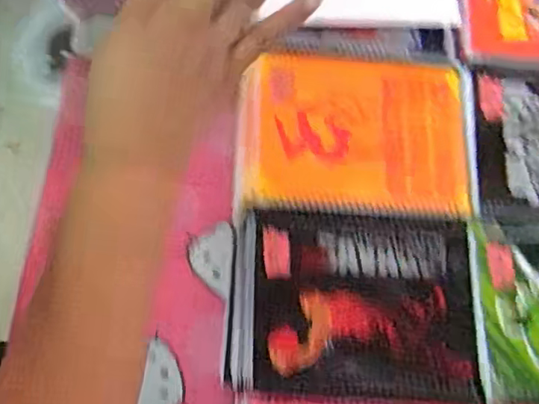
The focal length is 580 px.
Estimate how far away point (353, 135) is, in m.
0.539
